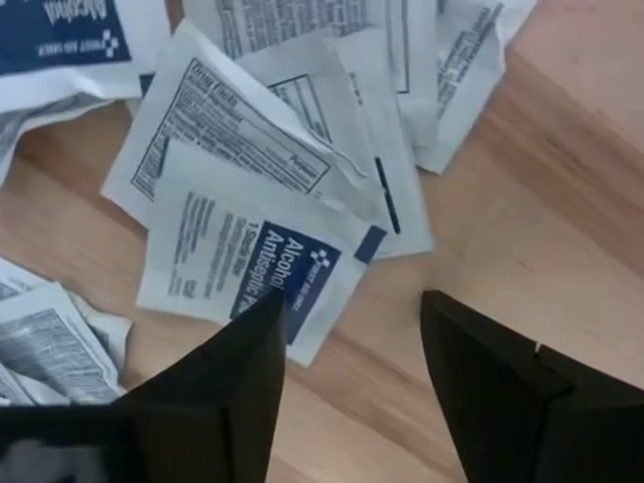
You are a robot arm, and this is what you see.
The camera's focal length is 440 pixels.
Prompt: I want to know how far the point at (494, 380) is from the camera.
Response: around 72 mm

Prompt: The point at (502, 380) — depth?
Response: around 69 mm

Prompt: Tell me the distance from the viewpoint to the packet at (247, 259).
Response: around 107 mm

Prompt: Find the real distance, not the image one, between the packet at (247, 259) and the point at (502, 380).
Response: around 63 mm

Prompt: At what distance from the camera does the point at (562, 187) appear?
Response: around 92 mm

